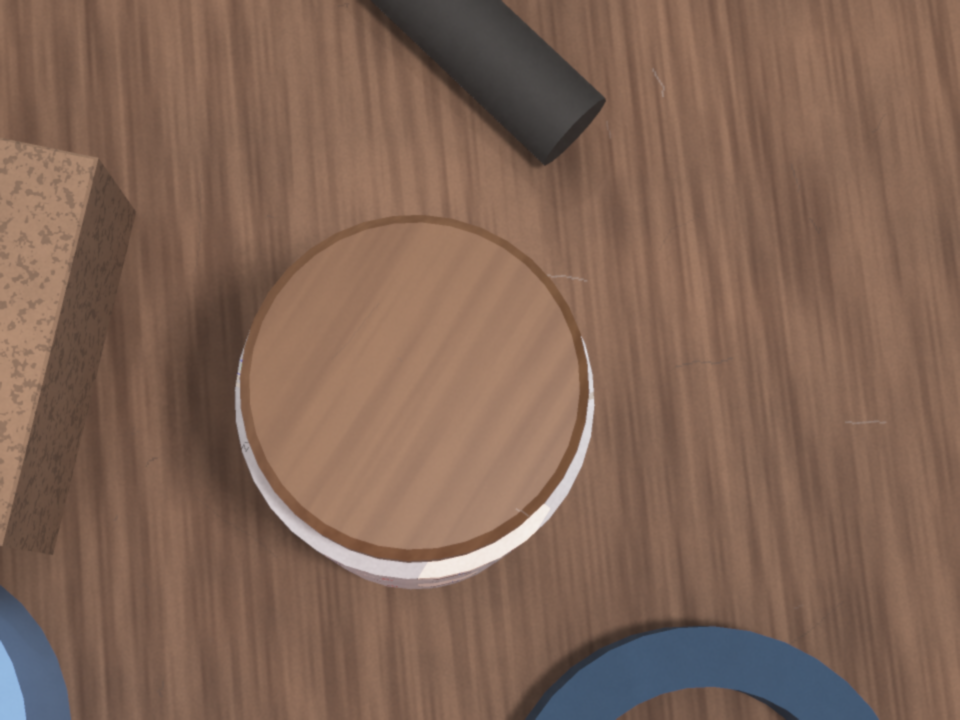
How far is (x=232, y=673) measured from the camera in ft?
1.42

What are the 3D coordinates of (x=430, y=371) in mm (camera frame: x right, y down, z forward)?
(-9, 2, 300)

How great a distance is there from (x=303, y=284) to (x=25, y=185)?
12.3cm

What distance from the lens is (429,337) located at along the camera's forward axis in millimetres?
301

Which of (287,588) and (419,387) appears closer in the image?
(419,387)

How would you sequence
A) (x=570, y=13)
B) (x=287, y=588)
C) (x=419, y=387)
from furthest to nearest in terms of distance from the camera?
(x=570, y=13) > (x=287, y=588) > (x=419, y=387)

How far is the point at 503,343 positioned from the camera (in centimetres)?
30.2

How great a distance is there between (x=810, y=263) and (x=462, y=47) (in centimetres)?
11.4

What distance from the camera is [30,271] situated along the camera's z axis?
391 mm

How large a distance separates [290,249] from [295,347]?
6.05 inches

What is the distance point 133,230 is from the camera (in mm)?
449

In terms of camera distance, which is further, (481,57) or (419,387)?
(481,57)

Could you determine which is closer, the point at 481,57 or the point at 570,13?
the point at 481,57

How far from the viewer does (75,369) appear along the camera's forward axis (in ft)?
1.37

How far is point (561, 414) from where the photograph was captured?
30.0cm

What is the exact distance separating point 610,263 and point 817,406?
70 millimetres

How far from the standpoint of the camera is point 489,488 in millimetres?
298

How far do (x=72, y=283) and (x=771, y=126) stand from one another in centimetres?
19.9

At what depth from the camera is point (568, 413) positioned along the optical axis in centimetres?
30.0

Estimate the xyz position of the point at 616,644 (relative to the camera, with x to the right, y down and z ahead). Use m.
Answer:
(0.036, 0.074, 0.425)

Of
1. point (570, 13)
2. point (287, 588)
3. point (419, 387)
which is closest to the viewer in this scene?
point (419, 387)

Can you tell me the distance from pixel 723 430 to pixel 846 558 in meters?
0.05

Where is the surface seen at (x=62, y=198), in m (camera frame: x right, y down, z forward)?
(-0.101, -0.039, 0.394)
